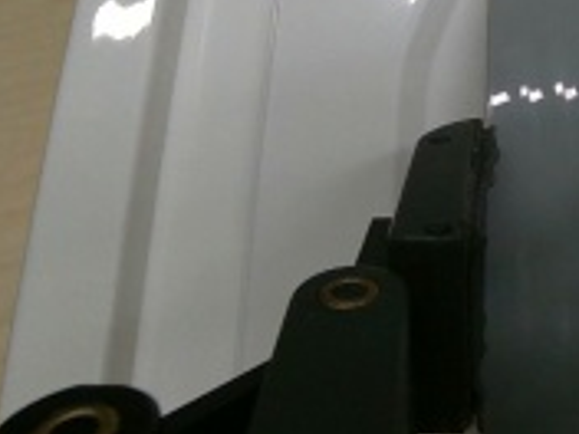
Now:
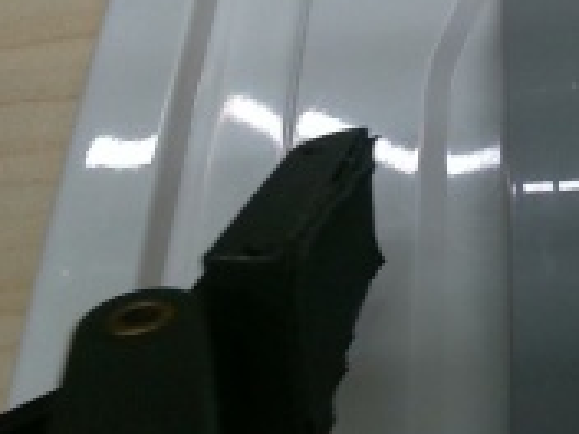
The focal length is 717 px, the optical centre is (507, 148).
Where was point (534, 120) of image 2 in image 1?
moved
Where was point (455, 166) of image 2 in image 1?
hidden
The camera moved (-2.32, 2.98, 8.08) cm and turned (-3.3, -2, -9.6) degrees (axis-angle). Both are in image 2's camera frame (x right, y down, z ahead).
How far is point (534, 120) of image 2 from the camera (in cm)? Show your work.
Match in image 1: it moved, so can't triangulate
Estimated depth ~ 12.1 cm
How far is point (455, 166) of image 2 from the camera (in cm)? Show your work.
Match in image 1: hidden, so can't triangulate
Estimated depth ~ 13.1 cm
